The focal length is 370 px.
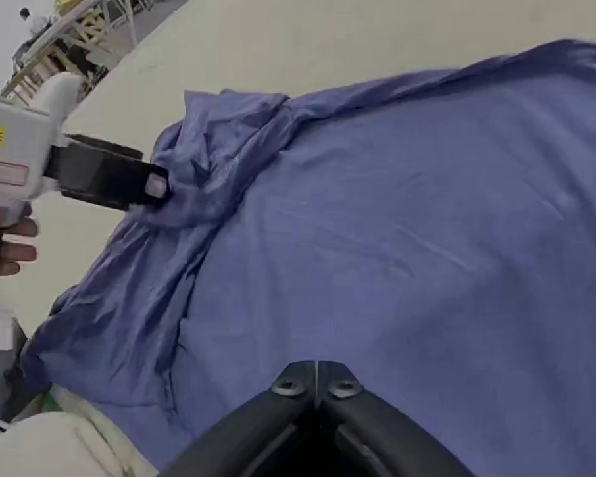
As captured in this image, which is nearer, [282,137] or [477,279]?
[477,279]

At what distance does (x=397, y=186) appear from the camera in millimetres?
261

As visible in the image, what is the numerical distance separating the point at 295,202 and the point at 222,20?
26.82 inches

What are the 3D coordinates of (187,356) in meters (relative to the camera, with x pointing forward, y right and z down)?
(0.258, -0.081, 0.087)

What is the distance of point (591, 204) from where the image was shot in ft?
0.586

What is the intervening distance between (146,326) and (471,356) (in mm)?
236

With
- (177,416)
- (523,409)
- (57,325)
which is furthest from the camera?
(57,325)

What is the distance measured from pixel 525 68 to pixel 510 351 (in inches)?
9.39

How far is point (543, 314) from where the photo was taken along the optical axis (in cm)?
16.6

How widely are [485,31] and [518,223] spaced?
0.787 ft

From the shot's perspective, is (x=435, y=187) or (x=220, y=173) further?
(x=220, y=173)

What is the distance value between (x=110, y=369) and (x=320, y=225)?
20.9 centimetres

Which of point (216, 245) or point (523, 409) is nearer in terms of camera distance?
point (523, 409)

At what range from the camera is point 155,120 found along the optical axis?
0.558 meters

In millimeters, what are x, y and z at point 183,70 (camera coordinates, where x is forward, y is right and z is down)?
(648, -224, -318)

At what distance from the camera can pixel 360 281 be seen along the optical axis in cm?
23.3

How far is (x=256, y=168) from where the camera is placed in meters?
0.337

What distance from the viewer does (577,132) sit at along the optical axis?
0.205m

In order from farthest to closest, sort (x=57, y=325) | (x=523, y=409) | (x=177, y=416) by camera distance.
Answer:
(x=57, y=325) → (x=177, y=416) → (x=523, y=409)

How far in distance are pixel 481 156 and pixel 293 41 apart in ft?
1.202

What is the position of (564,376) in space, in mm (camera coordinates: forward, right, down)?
(144, 127, 71)

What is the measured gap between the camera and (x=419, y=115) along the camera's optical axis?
29.1cm

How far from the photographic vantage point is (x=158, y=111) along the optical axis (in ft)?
1.888
